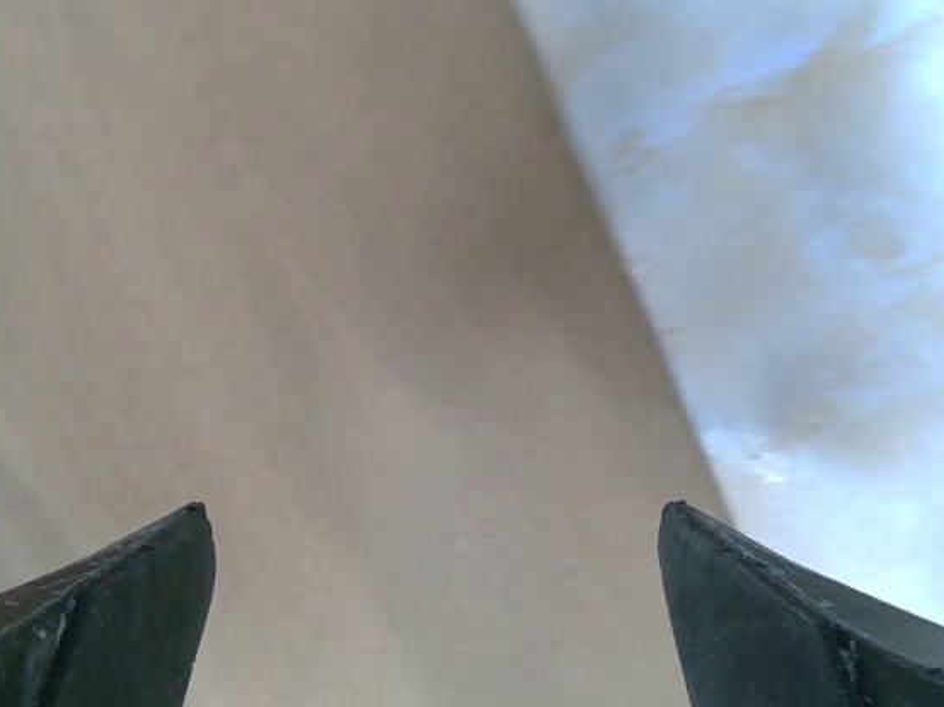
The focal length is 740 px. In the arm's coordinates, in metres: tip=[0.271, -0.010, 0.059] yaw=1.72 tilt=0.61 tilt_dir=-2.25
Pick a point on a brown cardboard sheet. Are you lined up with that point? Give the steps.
Brown cardboard sheet: at (181, 246)
Where the gripper would land if it went straight down: (515, 427)
Error right in the picture ≈ -0.102 m
Error up in the picture ≈ 0.038 m
Picture right, in the arm's axes = (cos(yaw), sin(yaw)) = (cos(1.72), sin(1.72)) = (-0.149, 0.989)
Picture up, in the arm's axes = (-sin(yaw), cos(yaw)) = (-0.989, -0.149)
Move = error right * picture right + error up * picture up = -0.102 * (-0.149, 0.989) + 0.038 * (-0.989, -0.149) = (-0.022, -0.107) m
Goal = tip + move = (0.271, -0.010) + (-0.022, -0.107) = (0.249, -0.117) m
Length of the move = sqrt((-0.022)^2 + (-0.107)^2) = 0.109 m
Lined up (within 0.02 m)? 0.109 >= 0.02, so no
